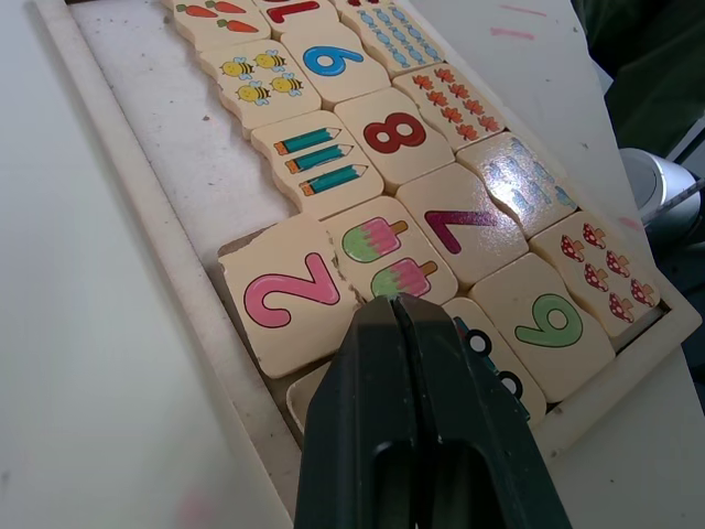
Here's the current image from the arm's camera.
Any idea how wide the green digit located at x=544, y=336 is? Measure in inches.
0.5 inches

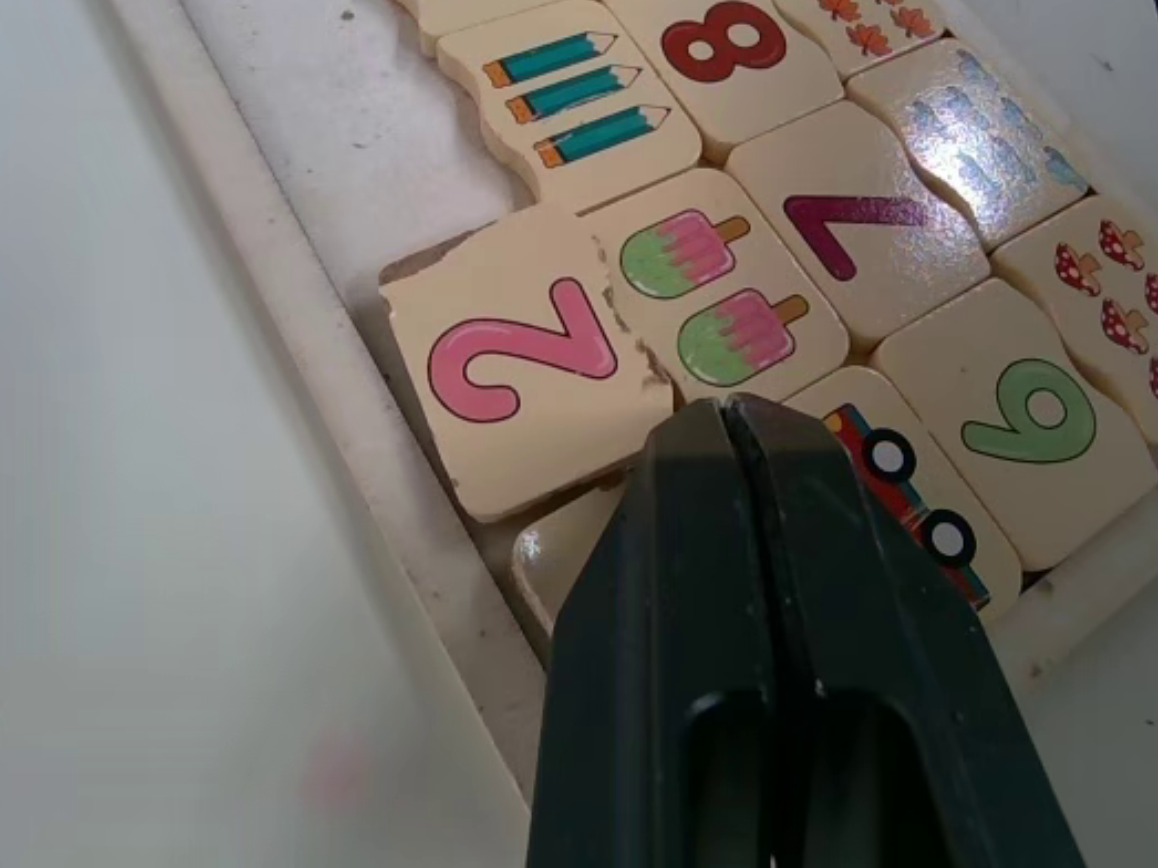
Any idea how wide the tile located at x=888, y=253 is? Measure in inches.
1.4 inches

